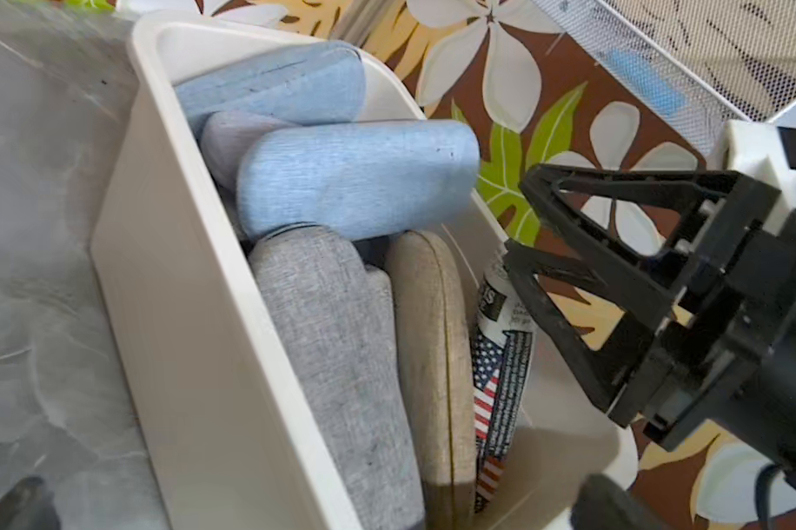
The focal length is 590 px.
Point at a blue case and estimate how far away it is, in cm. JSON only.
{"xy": [359, 190], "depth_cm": 30.3}
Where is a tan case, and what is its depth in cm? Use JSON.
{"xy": [431, 354], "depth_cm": 30.5}
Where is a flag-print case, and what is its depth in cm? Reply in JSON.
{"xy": [497, 380], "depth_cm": 33.3}
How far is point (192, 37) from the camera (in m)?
0.355
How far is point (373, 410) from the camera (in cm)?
26.3
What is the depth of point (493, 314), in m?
0.329
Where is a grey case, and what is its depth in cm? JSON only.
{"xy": [339, 354], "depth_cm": 25.9}
